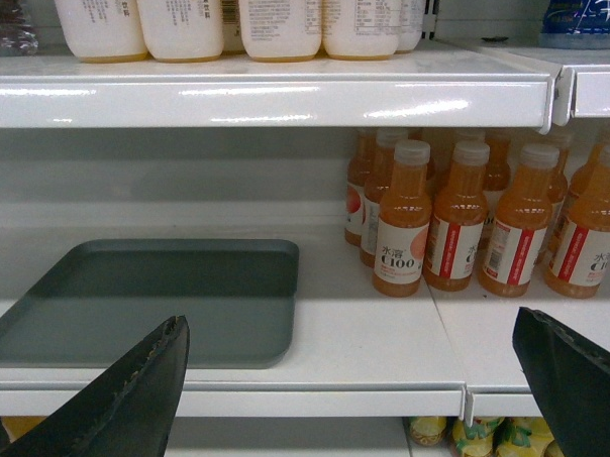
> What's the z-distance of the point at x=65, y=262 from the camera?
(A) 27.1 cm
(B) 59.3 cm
(B)
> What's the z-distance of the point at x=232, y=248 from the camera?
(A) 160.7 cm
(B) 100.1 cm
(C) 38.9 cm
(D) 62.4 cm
(D)
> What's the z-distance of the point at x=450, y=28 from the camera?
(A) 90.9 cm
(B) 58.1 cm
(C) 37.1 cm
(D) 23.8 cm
(B)
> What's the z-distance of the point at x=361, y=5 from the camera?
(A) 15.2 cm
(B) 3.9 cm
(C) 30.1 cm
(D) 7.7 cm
(C)
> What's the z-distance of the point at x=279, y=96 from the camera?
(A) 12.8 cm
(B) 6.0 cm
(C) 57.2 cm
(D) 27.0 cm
(D)
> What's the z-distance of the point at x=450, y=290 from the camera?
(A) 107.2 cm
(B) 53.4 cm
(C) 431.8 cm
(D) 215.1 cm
(B)
